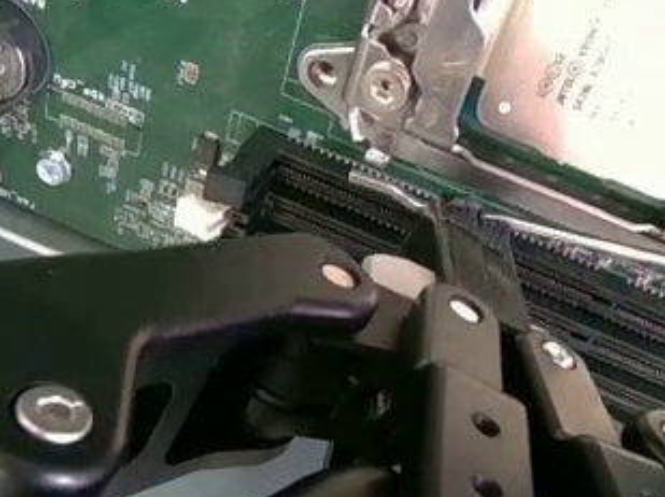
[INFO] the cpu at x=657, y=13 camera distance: 0.126 m.
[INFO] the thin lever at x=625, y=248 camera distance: 0.153 m.
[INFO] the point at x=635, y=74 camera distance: 0.131 m.
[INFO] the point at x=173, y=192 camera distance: 0.186 m.
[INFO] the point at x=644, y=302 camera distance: 0.160 m.
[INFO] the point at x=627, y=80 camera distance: 0.132 m.
